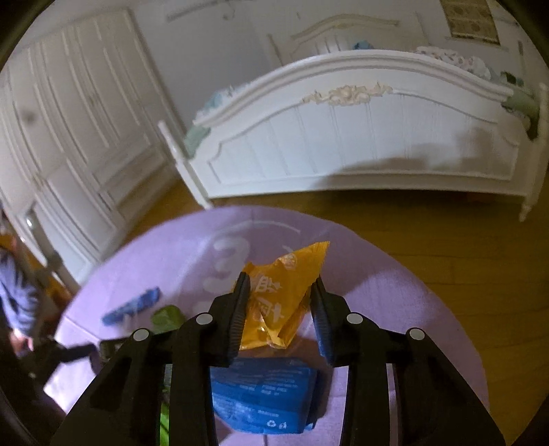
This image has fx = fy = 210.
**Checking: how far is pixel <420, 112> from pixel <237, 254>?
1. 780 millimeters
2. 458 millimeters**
1

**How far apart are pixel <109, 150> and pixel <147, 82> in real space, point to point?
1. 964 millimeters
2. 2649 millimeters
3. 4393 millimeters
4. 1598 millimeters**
1

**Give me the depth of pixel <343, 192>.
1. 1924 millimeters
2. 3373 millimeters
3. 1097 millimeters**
3

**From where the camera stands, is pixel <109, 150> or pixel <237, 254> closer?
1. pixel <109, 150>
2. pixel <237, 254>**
2

